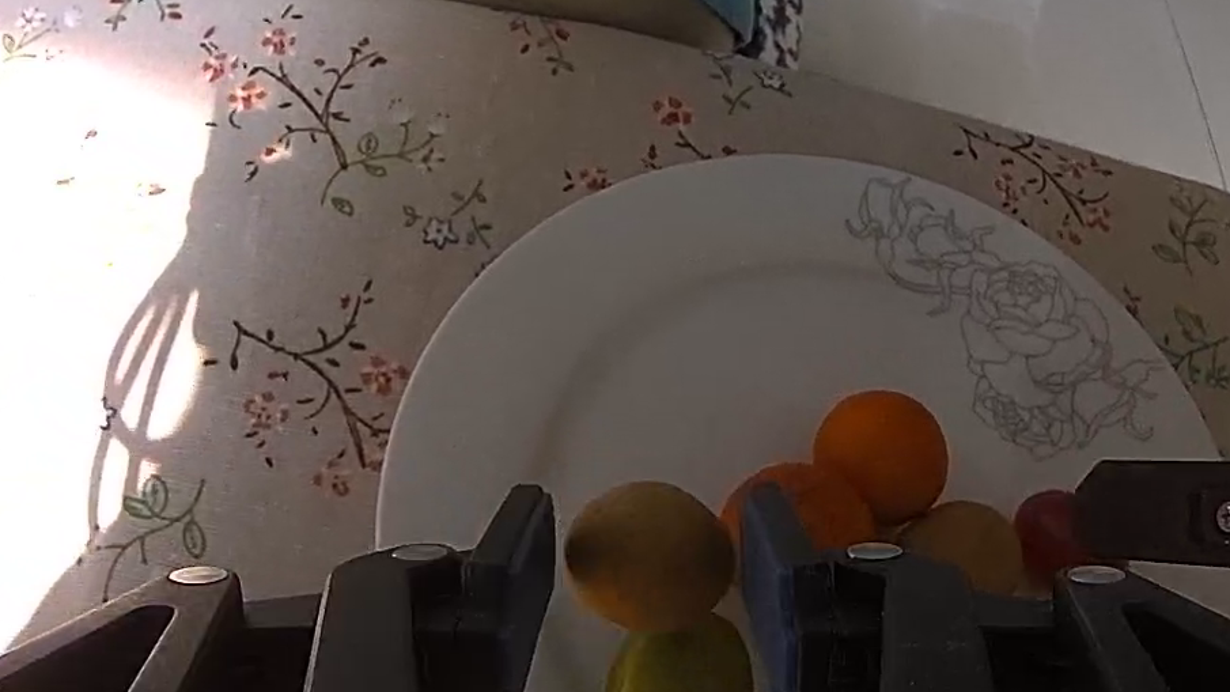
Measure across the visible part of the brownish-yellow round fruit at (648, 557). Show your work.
Real size ≈ 2.1 cm
Opposite edges: (607, 619), (690, 495)
Apparent size = √((690 - 607)² + (619 - 495)²) = 149 px
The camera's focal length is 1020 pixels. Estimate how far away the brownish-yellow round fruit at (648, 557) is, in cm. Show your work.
Distance from the camera = focal length × real size / apparent size = 1020 × 2.1 / 149 = 14.4 cm
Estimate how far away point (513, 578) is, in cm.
11.0
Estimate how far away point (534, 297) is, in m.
0.233
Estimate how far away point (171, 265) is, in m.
0.238
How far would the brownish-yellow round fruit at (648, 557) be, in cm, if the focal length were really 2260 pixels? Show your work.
Distance from the camera = focal length × real size / apparent size = 2260 × 2.1 / 149 = 31.9 cm
